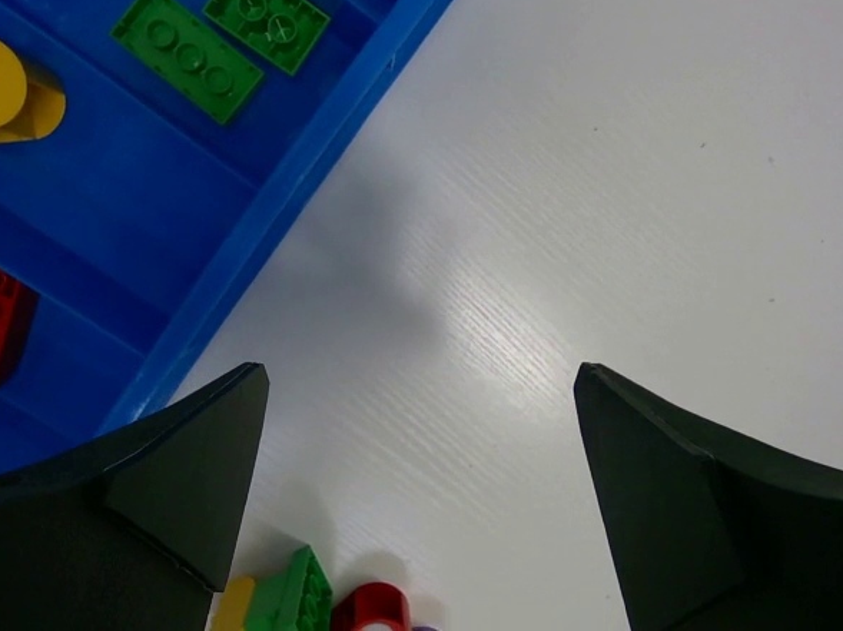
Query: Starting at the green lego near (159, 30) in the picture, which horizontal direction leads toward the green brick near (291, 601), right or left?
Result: Right
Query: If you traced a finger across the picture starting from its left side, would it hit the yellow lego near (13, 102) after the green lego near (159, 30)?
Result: No
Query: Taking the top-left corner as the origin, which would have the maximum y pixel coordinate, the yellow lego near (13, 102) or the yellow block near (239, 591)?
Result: The yellow block
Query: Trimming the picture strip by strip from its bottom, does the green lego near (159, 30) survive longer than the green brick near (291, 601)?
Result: Yes
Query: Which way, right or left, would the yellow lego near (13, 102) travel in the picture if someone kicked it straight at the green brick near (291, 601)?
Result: Right
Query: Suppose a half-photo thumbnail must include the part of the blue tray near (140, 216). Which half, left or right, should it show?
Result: Left
